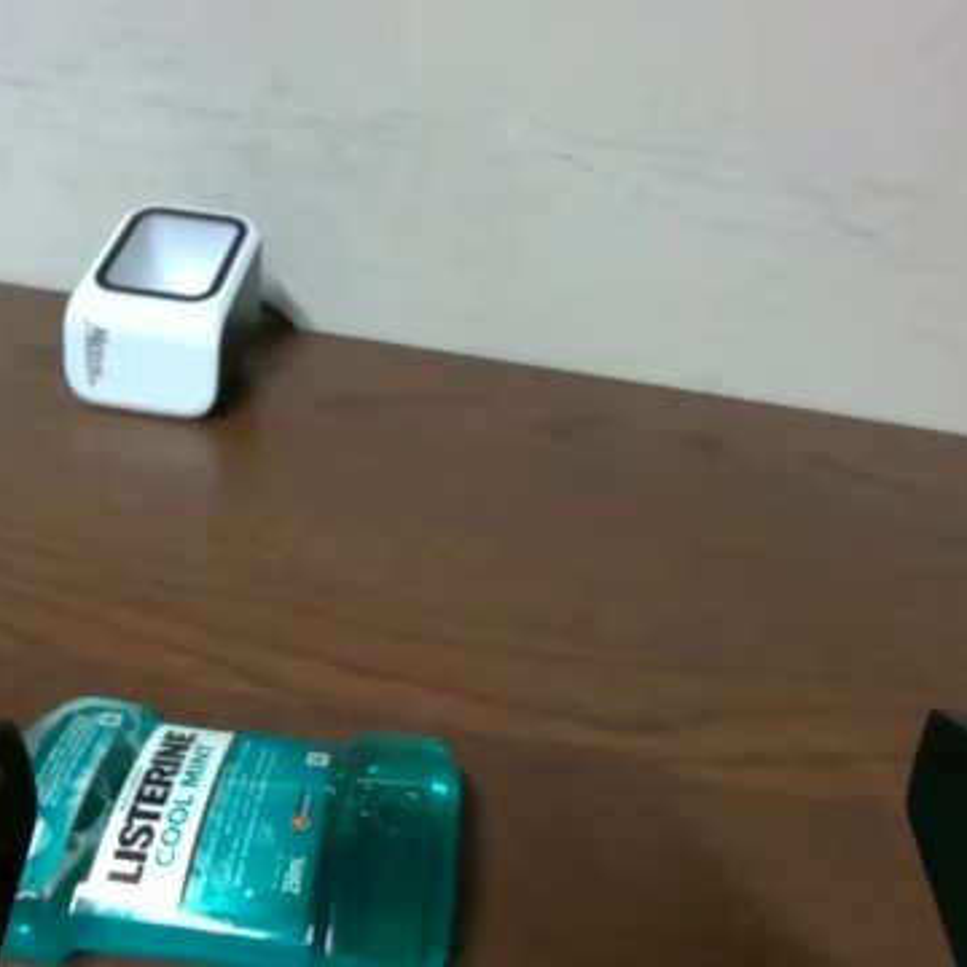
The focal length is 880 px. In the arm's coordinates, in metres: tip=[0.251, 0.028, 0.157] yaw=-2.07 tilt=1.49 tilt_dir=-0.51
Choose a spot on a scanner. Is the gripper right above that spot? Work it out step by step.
Scanner: at (165, 307)
Spot straight below the gripper: below the image
Gap right in the image ≈ -0.150 m
Gap up in the image ≈ 0.382 m
Image right, in the arm's axes = (cos(yaw), sin(yaw)) = (cos(-2.07), sin(-2.07)) = (-0.479, -0.878)
Image up, in the arm's axes = (-sin(yaw), cos(yaw)) = (0.878, -0.479)
Move = gap right × image right + gap up × image up = -0.150 × (-0.479, -0.878) + 0.382 × (0.878, -0.479) = (0.407, -0.051) m
Goal = tip + move = (0.251, 0.028) + (0.407, -0.051) = (0.658, -0.023) m
Distance to move = √(0.407² + (-0.051)²) = 0.410 m
Lined up (within 0.02 m)? 0.410 ≥ 0.02, so no
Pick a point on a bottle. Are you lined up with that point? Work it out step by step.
Bottle: at (251, 834)
Spot straight below the gripper: below the image
Gap right in the image ≈ -0.045 m
Gap up in the image ≈ 0.088 m
Image right, in the arm's axes = (cos(yaw), sin(yaw)) = (cos(-2.07), sin(-2.07)) = (-0.479, -0.878)
Image up, in the arm's axes = (-sin(yaw), cos(yaw)) = (0.878, -0.479)
Move = gap right × image right + gap up × image up = -0.045 × (-0.479, -0.878) + 0.088 × (0.878, -0.479) = (0.099, -0.003) m
Goal = tip + move = (0.251, 0.028) + (0.099, -0.003) = (0.350, 0.025) m
Distance to move = √(0.099² + (-0.003)²) = 0.099 m
Lined up (within 0.02 m)? 0.099 ≥ 0.02, so no
